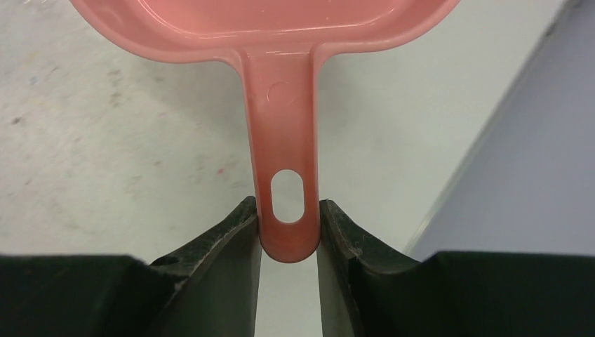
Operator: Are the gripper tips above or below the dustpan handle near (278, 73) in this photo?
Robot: below
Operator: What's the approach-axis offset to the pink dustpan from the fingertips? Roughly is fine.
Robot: ~39 millimetres
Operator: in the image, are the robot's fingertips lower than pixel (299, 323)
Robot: no
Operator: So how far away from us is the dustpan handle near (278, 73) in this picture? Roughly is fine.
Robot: ~115 millimetres
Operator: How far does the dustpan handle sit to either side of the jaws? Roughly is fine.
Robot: left: 3 millimetres
